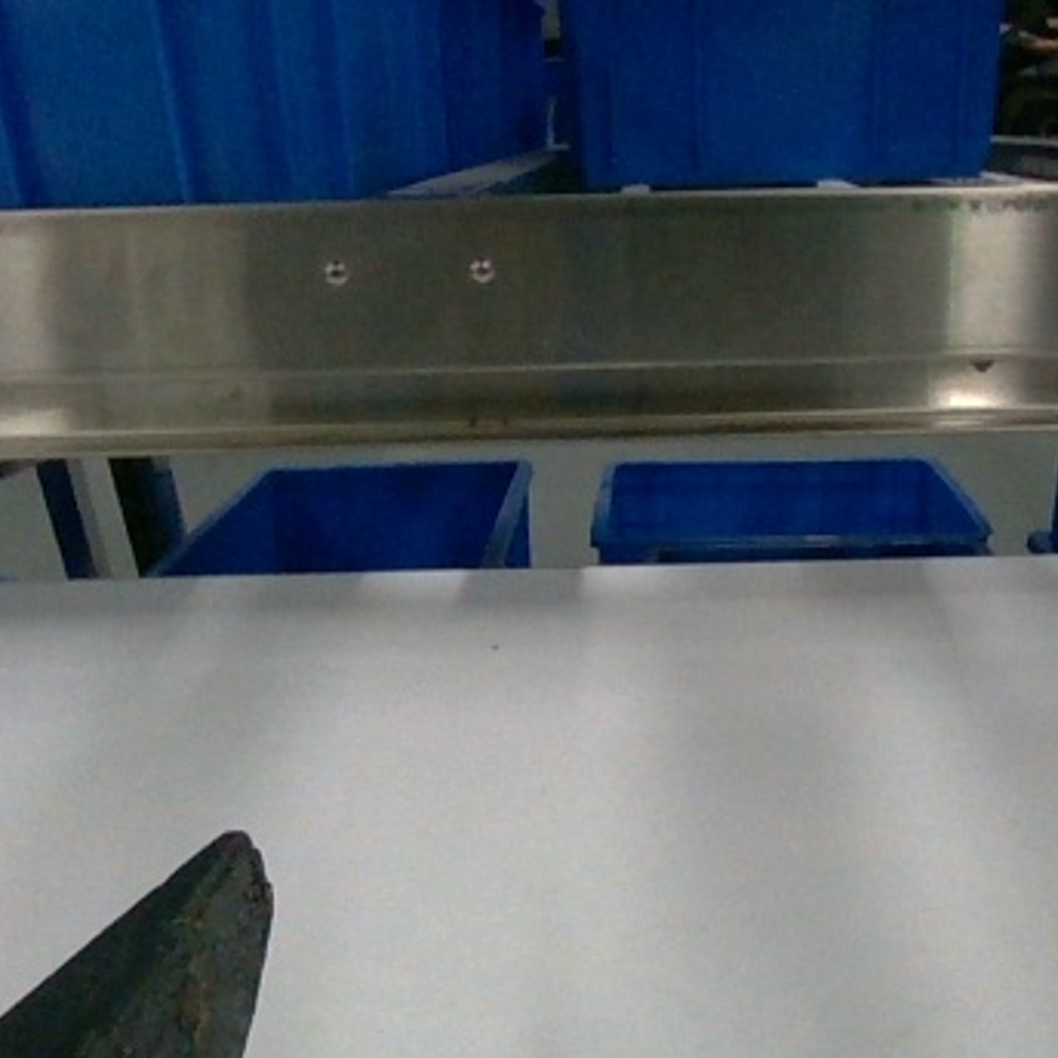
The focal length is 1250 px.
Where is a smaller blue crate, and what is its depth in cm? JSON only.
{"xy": [419, 515], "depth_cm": 150.9}
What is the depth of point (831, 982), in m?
0.37
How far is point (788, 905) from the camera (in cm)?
39.9
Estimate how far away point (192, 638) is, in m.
0.55
